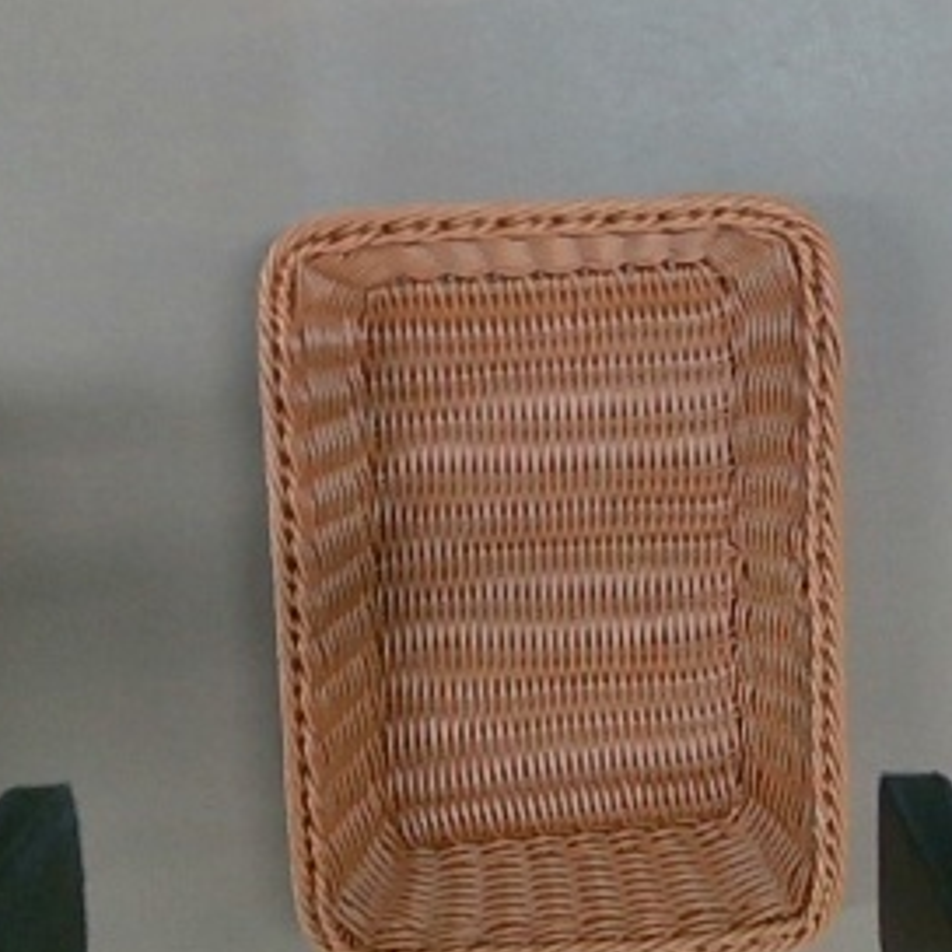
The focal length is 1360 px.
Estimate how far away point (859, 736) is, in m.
0.65
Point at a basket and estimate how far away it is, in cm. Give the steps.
Pixel: (558, 568)
Edge pixels: (276, 597), (836, 576)
Span in the image = √((836 − 276)² + (597 − 576)²) = 560 px
Physical span ≈ 23.8 cm
Depth = focal length × physical span ÷ span in the image = 1360 × 23.8 ÷ 560 = 57.8 cm
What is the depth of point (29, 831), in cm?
13.6
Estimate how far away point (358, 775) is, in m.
0.61
